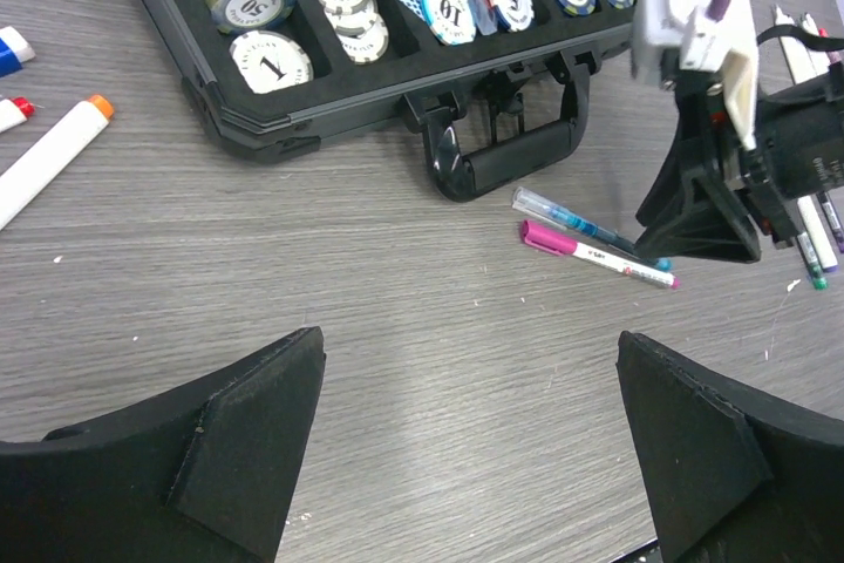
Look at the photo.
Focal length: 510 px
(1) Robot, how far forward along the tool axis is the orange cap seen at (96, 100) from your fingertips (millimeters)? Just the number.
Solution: 128
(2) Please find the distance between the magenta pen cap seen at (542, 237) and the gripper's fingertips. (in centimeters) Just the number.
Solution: 19.5
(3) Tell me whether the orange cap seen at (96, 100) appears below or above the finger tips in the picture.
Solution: above
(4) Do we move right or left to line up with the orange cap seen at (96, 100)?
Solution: left
